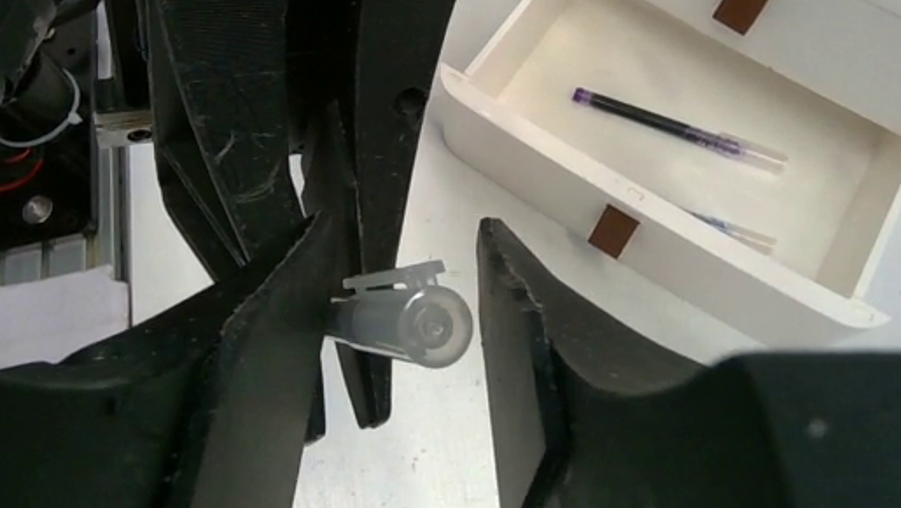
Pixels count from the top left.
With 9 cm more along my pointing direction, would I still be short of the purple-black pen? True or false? true
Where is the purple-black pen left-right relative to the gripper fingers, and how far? It comes to 16.8 cm right.
